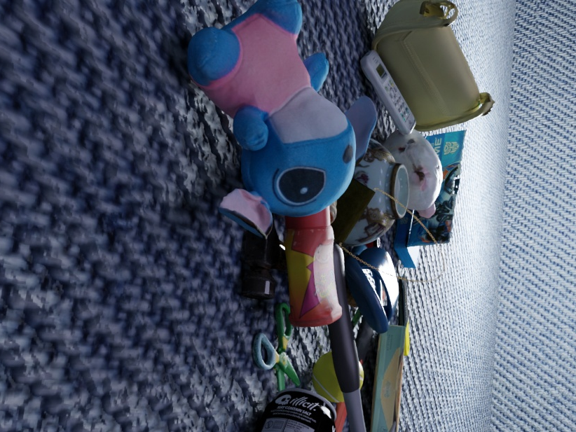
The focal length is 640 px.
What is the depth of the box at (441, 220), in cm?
119.9
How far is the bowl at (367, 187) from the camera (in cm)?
85.4
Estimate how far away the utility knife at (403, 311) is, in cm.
120.2
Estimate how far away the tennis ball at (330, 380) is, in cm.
81.1
